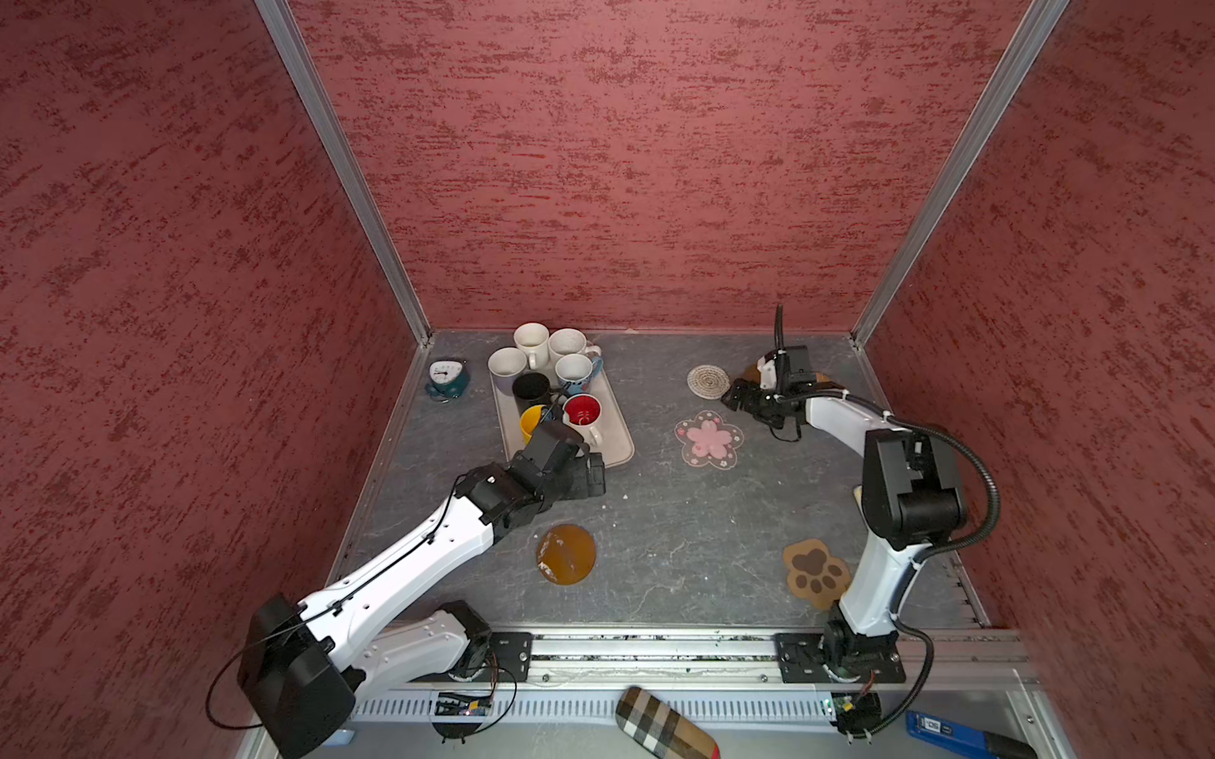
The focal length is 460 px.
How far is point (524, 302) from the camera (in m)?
1.20
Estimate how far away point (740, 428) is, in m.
1.04
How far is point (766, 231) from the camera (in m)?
1.03
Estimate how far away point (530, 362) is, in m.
1.06
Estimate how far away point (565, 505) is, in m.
0.94
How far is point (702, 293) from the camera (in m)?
1.16
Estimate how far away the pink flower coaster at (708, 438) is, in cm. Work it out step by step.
Actual span ≈ 15.1 cm
Edge pixels: (675, 432), (741, 444)
Apparent span = √((741 - 675)² + (444 - 432)²) = 67 px
Distance from the camera = focal length × actual span / apparent span = 460 × 15.1 / 67 = 103.7 cm
